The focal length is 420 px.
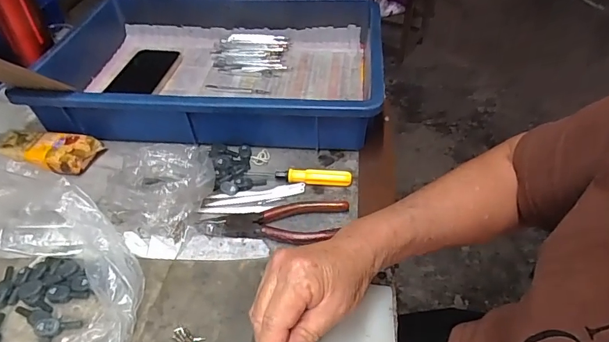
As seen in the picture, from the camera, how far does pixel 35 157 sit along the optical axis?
466mm

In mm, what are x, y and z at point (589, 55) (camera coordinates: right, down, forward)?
(1114, -453, 1652)

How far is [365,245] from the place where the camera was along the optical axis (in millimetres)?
314

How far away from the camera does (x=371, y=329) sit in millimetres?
333

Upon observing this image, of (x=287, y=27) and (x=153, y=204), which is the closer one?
(x=153, y=204)

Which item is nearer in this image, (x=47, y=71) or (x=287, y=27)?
(x=47, y=71)

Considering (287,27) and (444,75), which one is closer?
(287,27)

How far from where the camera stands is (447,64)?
65.70 inches

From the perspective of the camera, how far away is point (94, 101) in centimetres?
46.0

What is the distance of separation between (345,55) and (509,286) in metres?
0.728

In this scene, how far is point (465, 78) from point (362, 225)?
145.6 centimetres

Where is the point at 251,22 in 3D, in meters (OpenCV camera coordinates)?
(-0.083, -0.234, 0.659)

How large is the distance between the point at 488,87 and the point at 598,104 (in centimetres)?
140.2

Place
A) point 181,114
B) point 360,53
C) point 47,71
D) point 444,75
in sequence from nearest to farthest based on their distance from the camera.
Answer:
point 181,114
point 47,71
point 360,53
point 444,75

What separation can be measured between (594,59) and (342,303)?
1.816 meters

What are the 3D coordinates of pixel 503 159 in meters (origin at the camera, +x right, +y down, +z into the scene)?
(0.171, -0.010, 0.361)

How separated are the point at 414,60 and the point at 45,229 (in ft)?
5.166

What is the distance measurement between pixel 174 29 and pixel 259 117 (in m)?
0.319

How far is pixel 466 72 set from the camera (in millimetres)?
1635

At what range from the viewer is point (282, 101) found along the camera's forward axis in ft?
1.459

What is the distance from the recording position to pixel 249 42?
0.656 meters

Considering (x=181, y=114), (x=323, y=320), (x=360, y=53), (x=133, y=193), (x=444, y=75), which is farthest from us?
(x=444, y=75)

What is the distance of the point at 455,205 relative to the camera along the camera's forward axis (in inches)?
13.72
